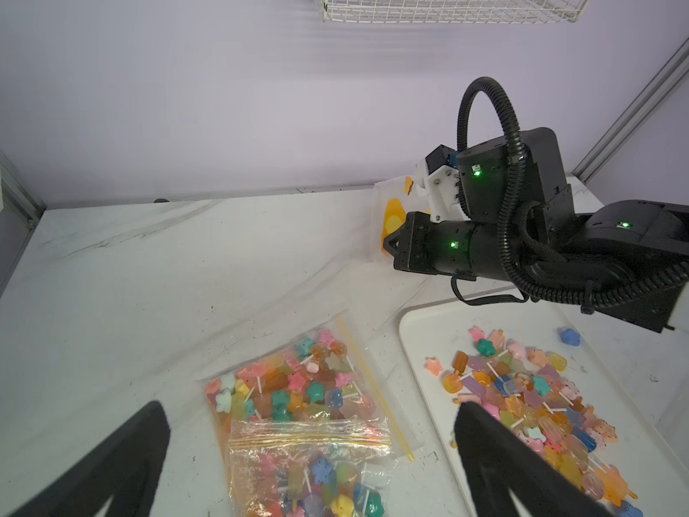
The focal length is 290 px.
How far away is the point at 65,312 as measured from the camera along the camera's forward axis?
0.366 meters

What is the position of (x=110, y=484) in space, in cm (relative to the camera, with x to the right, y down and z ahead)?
(-5.6, 5.0, 6.4)

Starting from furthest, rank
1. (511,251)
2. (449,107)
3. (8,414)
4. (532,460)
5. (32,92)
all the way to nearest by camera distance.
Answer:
(449,107) > (32,92) > (8,414) > (511,251) > (532,460)

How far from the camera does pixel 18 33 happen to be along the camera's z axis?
1.008ft

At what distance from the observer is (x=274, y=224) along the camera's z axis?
0.515 m

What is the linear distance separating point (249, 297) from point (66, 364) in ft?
0.777

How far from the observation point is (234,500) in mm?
291

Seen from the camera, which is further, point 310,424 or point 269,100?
point 269,100

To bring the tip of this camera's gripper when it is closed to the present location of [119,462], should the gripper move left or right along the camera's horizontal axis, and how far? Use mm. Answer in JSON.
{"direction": "left", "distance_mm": 46}

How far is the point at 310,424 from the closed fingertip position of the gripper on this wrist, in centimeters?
26.8

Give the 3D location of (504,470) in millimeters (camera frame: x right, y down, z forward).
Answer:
(40, 50, 79)

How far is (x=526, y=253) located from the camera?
0.832 feet

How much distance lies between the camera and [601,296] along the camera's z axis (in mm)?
215

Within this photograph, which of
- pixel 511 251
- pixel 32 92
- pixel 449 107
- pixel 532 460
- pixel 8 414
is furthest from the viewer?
pixel 449 107

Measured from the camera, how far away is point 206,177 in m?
0.517

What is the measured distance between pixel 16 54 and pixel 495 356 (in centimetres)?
73.1

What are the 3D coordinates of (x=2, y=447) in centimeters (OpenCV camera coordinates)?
(-36.8, 19.1, 27.7)

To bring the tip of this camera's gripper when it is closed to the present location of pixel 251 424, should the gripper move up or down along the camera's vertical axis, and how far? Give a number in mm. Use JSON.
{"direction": "down", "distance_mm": 124}

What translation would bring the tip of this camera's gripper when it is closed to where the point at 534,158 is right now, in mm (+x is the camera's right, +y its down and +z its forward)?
(145, -117, 128)

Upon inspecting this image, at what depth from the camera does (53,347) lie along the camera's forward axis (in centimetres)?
34.0

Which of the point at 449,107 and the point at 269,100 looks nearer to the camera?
the point at 269,100

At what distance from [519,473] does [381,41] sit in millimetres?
499

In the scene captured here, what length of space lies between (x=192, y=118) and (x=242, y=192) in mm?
157

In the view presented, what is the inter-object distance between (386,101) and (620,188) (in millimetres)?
582

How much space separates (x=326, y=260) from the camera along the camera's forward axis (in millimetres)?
488

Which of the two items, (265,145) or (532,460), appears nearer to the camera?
(532,460)

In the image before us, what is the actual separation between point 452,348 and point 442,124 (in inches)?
15.27
